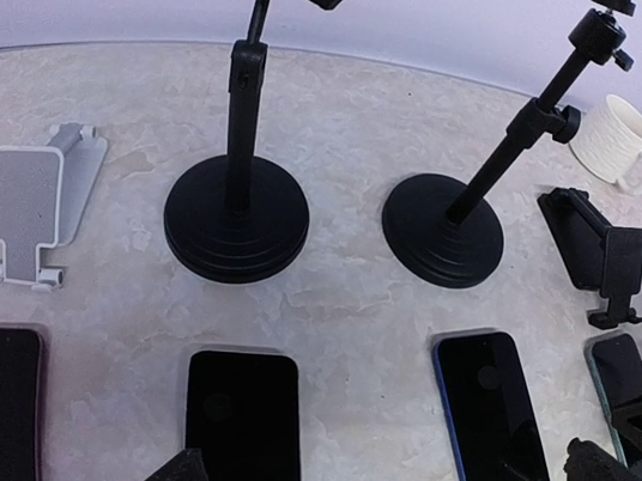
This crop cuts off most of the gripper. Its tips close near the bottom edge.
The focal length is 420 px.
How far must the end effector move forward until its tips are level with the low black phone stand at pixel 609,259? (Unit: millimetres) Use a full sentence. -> Measured along the approach axis, the fingertips are short of the low black phone stand at pixel 609,259 by 258 mm.
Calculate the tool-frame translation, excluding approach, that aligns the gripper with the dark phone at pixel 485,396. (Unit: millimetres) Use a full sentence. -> It's 75 mm to the right and 127 mm down in the gripper's frame.
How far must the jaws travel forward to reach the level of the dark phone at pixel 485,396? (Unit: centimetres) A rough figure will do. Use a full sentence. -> Moving straight along its axis, the tool tip reaches the level of the dark phone at pixel 485,396 after 16 cm.
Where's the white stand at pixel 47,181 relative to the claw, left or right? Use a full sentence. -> The lateral correction needed for the white stand at pixel 47,181 is to the left.
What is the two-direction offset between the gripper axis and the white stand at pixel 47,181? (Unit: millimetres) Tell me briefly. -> You'd move 224 mm to the left and 42 mm up.
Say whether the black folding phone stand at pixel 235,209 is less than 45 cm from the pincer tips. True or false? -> True.
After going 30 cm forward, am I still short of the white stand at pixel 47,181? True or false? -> False.
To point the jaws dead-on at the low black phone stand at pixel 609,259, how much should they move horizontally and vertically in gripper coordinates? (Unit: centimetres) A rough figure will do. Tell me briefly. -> Move 21 cm to the right and 6 cm down.
